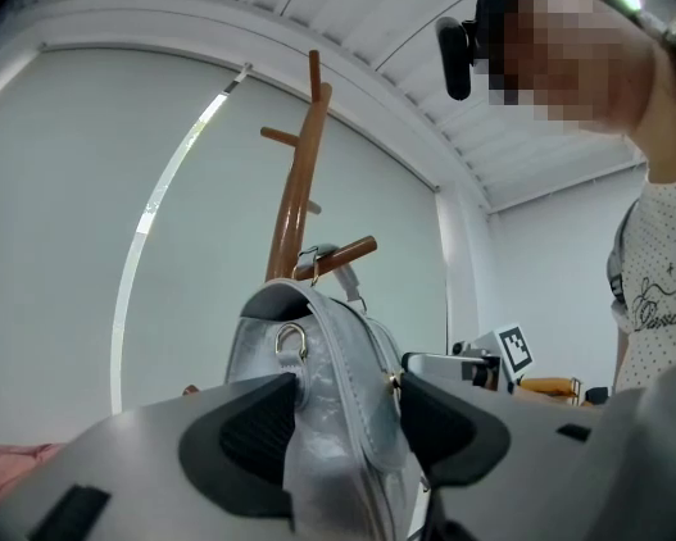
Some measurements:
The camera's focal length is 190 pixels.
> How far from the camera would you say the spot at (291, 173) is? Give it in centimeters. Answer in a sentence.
The scene depth at the spot at (291, 173) is 22.9 centimetres.
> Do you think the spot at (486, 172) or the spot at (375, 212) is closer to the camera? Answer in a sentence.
Between the spot at (486, 172) and the spot at (375, 212), the one that comes first in depth is the spot at (375, 212).
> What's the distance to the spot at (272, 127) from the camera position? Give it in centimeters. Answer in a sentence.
The picture puts the spot at (272, 127) at a depth of 80.3 centimetres.
